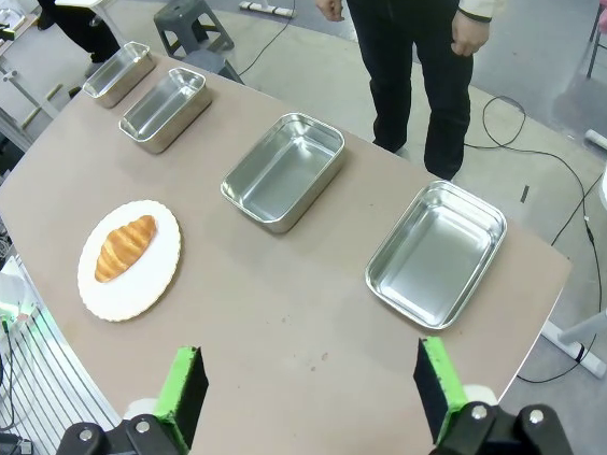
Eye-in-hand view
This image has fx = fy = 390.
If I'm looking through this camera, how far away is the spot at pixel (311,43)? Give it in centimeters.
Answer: 217.1 cm
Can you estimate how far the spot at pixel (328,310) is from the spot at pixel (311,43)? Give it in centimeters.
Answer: 205.3 cm
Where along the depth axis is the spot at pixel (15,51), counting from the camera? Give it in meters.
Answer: 3.476 m
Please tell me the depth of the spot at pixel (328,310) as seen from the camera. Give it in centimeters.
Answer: 52.0 cm
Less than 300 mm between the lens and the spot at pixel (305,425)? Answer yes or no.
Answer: No
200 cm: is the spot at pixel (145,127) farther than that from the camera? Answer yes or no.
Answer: No
